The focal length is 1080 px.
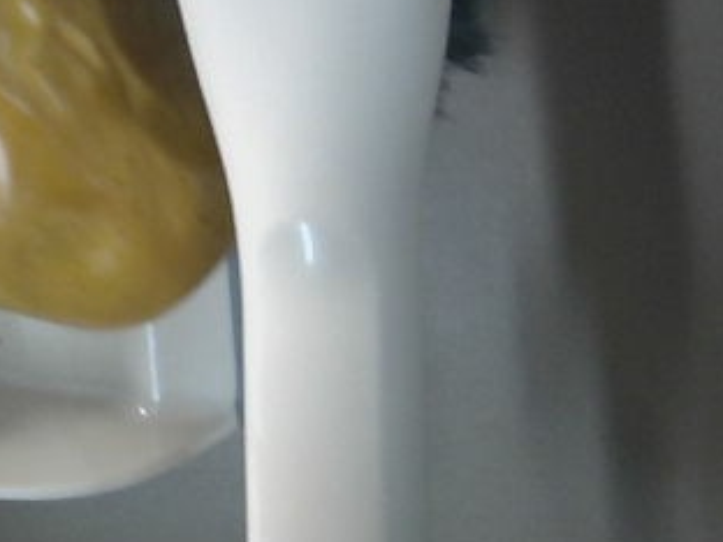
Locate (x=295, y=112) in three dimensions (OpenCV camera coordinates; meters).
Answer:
(-0.008, -0.019, 0.132)

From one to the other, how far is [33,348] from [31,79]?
0.10 metres

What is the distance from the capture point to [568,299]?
22.3cm

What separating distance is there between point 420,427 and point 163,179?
0.06 m

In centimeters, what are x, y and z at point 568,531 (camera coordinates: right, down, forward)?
(4.5, 5.7, 23.6)

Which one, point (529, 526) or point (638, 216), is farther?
point (529, 526)

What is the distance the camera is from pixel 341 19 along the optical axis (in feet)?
0.43

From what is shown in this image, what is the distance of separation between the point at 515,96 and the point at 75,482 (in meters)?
0.12

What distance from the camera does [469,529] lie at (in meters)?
0.24

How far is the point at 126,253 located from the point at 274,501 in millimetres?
58

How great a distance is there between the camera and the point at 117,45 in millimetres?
164

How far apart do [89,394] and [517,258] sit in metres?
0.10

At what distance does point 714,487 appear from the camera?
0.23 meters

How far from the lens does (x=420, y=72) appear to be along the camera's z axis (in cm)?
13.9

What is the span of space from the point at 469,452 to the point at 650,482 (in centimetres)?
3.8

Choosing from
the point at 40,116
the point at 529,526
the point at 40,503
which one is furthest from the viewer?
the point at 40,503

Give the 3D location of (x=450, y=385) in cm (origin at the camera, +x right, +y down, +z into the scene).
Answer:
(1.9, 2.5, 23.3)

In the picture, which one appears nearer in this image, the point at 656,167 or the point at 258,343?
the point at 258,343

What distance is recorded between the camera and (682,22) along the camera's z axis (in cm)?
20.6

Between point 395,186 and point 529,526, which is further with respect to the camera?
point 529,526

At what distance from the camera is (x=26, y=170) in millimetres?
161

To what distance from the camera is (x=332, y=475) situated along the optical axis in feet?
0.42

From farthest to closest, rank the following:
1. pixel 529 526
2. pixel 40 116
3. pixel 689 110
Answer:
pixel 529 526 > pixel 689 110 > pixel 40 116
